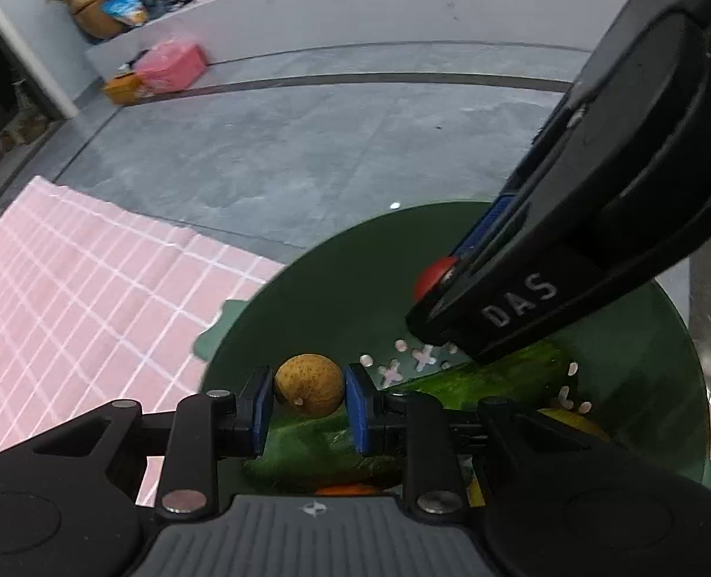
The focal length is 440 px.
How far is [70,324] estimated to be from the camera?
35.4 cm

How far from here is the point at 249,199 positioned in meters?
1.096

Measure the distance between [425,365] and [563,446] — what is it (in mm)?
143

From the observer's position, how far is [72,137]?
2079mm

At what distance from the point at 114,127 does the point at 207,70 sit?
559 mm

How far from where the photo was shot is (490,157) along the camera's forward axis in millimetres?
910

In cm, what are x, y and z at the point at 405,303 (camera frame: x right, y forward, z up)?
(2.5, 21.6, -0.8)

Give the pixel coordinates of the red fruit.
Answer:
(434, 274)

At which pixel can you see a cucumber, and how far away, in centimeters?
(504, 373), 18.0 centimeters

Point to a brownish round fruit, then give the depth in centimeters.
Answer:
(310,386), 14.3 centimeters

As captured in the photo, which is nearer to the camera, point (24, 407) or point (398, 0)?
point (24, 407)

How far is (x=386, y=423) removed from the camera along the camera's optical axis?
0.358ft

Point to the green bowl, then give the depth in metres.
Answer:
(650,366), 0.134 metres

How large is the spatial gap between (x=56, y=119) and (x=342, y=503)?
3484 mm

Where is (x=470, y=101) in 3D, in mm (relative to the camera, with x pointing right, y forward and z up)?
(307, 1041, 481)

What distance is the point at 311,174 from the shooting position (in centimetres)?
106.7

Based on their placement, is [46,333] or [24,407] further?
[46,333]

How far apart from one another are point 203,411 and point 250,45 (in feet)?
6.234

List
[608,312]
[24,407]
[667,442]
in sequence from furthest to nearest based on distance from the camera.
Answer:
[24,407] > [608,312] > [667,442]

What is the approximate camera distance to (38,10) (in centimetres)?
180.6

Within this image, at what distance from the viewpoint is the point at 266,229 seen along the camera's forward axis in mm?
1008
